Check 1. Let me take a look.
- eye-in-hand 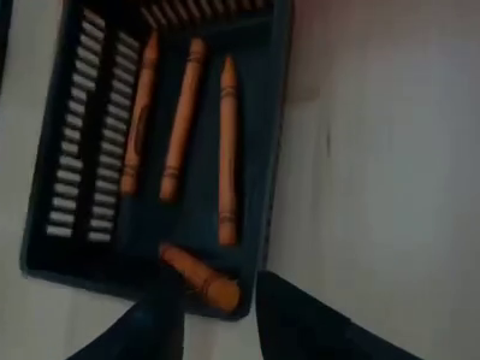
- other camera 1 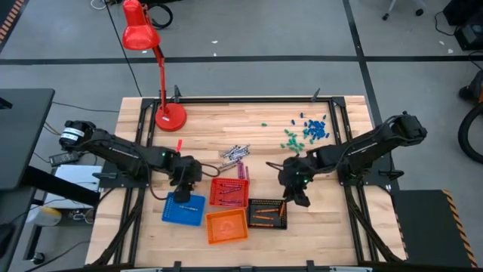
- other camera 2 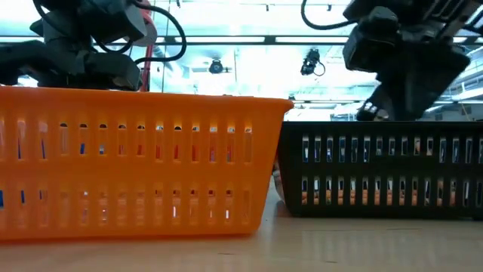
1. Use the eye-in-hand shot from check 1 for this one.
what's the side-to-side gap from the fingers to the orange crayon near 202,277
0.5cm to the left
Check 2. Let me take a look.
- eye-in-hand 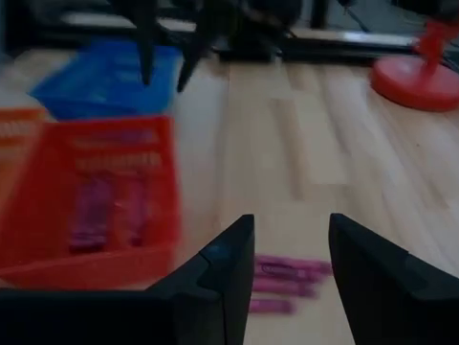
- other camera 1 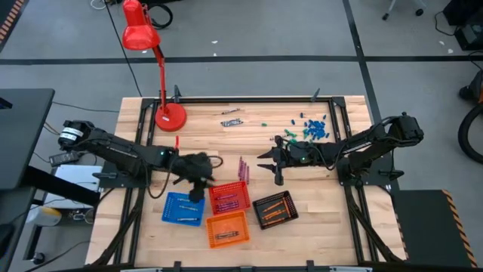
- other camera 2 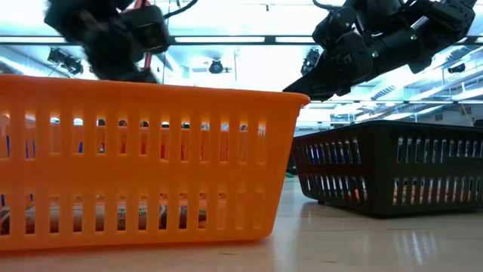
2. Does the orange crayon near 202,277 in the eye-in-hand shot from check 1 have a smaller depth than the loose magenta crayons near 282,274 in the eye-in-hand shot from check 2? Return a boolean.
true
